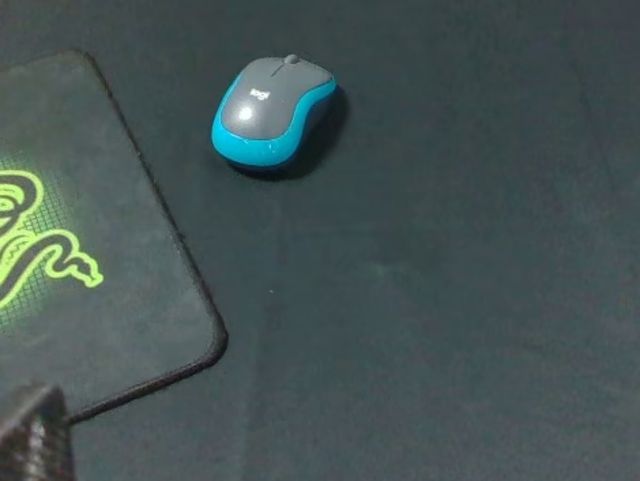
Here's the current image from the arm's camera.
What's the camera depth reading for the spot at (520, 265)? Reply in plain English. Its depth is about 45.1cm.
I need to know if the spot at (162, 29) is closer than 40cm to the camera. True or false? False.
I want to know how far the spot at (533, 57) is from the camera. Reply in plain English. I'd estimate 56.7cm.
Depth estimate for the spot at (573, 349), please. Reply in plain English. It's roughly 41.5cm from the lens.
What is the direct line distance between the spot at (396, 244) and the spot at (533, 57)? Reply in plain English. Looks like 19.4cm.
